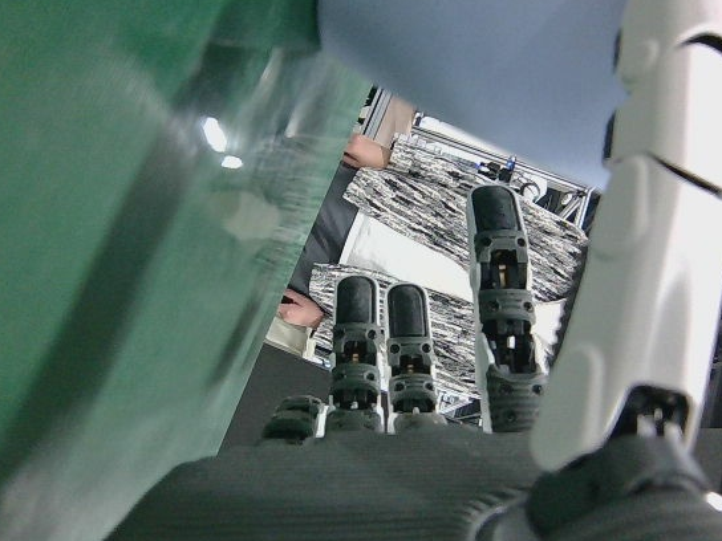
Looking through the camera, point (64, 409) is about 10.4cm away.
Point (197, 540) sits 8.9cm from the camera.
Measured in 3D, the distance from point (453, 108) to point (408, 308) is 11.7cm.
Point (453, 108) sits 15.6cm from the camera.
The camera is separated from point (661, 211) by 8.0cm.
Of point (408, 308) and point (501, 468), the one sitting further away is point (408, 308).
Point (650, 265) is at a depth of 7.9cm.
